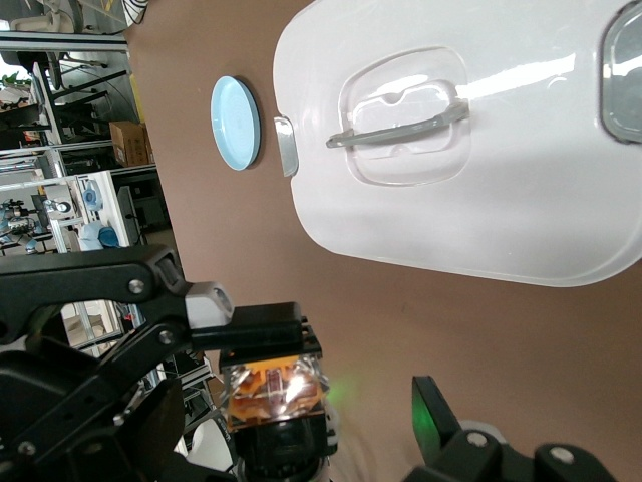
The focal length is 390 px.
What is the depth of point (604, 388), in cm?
38.1
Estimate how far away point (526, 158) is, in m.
0.235
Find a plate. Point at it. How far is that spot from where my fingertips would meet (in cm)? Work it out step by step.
Where the fingertips would meet: pixel (297, 384), depth ≈ 16.4 cm
Plate: pixel (235, 114), depth ≈ 79.0 cm
Ahead = object depth - fingertip depth = 79.0 - 16.4 = 62.6 cm
Right of the fingertips ≈ -16.9 cm
Down from the fingertips ≈ -32.0 cm
Total distance = √(ahead² + right² + down²) = √(62.6² + (-16.9)² + (-32.0)²) = 72.3 cm
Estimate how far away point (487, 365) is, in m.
0.483
